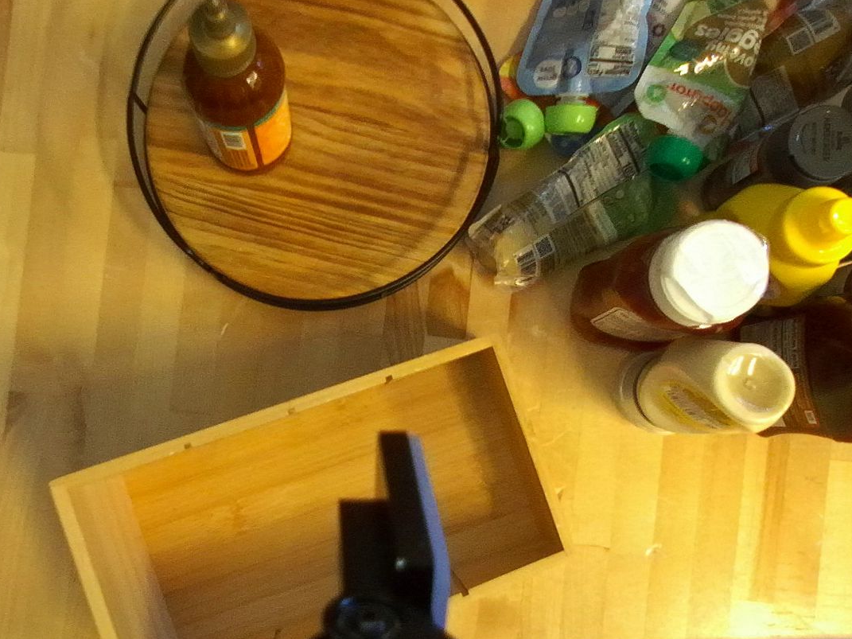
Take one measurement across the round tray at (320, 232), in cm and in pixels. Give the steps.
Physical size ≈ 24.3 cm
Edges: (128, 134), (495, 134)
Size in the image = 495 − 128 = 367 px
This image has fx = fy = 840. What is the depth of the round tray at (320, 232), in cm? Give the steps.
Depth = focal length × physical size / size in the image = 840 × 24.3 / 367 = 55.6 cm
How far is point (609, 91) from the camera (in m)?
0.532
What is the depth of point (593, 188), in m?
0.546
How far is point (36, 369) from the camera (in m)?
0.578
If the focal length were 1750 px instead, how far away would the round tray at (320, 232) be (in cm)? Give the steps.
Depth = focal length × physical size / size in the image = 1750 × 24.3 / 367 = 115.9 cm
